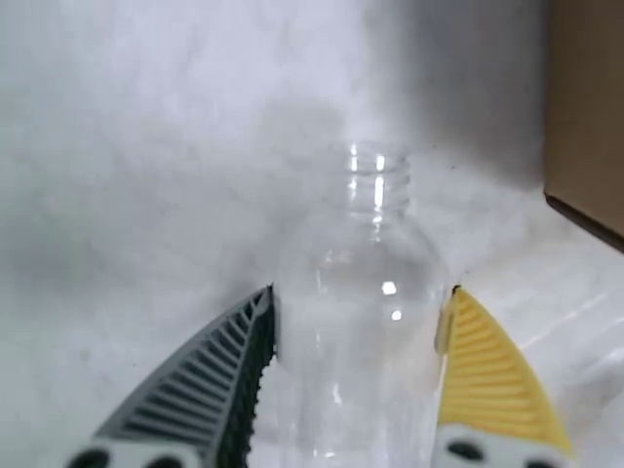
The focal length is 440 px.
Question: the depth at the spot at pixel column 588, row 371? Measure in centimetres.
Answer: 13.7 centimetres.

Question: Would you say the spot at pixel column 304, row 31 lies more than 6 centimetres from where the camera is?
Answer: Yes.

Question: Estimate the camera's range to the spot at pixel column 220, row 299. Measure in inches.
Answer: 5.1 inches.

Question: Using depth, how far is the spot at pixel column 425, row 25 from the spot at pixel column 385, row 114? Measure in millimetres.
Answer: 22 millimetres.

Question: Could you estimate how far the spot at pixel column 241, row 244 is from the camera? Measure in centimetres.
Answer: 12.3 centimetres.

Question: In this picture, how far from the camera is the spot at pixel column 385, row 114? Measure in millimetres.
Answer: 111 millimetres.

